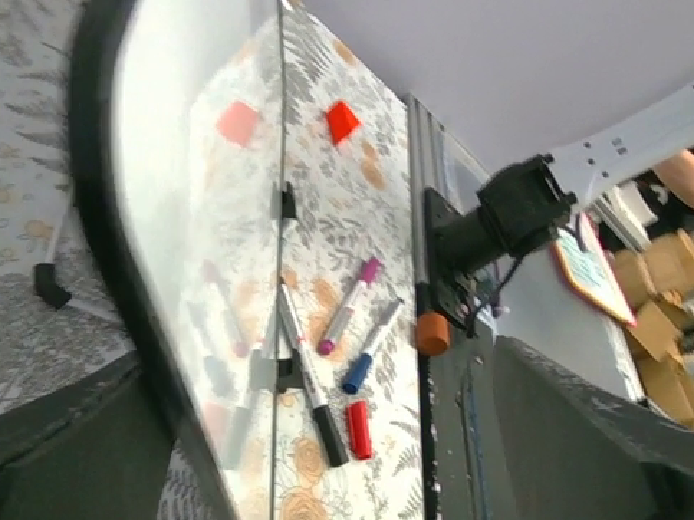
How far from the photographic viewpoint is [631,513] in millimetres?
75

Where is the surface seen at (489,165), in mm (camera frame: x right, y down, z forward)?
(233, -154, 1017)

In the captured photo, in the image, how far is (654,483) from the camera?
0.070 metres

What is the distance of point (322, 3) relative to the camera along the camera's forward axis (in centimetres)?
81.9

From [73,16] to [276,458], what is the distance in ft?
1.129

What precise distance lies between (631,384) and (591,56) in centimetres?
52.4

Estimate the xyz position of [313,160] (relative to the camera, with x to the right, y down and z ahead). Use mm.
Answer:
(-32, -97, 604)

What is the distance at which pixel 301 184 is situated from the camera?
22.17 inches

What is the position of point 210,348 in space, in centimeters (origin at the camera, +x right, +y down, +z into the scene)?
(-3.4, 2.2, 15.1)

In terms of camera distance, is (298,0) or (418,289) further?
(298,0)

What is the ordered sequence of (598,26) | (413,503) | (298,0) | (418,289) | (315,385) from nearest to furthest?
(315,385) < (413,503) < (418,289) < (298,0) < (598,26)

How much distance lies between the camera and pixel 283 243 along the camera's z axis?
0.495m

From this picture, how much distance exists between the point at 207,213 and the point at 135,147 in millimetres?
66

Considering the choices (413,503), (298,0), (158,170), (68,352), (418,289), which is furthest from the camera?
(298,0)

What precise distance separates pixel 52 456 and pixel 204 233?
7.8cm

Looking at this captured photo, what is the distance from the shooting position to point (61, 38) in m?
0.426

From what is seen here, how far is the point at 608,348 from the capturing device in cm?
101.1

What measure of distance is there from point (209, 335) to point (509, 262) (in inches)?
29.04

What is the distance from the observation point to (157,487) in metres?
0.122

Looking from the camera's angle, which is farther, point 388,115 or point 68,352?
point 388,115

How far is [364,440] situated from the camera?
17.03 inches

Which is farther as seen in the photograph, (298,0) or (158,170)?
(298,0)

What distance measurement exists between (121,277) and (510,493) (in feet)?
1.757
